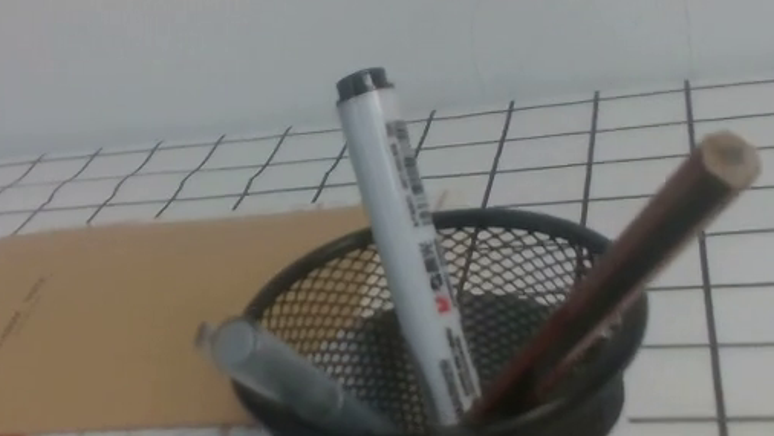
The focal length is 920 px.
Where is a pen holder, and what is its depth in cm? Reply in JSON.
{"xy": [514, 262], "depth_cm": 23.0}
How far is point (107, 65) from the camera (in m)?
0.62
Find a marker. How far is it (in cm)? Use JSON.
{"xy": [375, 129], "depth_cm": 22.0}
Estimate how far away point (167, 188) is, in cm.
57.1
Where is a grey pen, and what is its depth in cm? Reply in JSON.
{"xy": [242, 349], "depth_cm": 16.7}
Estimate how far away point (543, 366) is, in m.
0.16
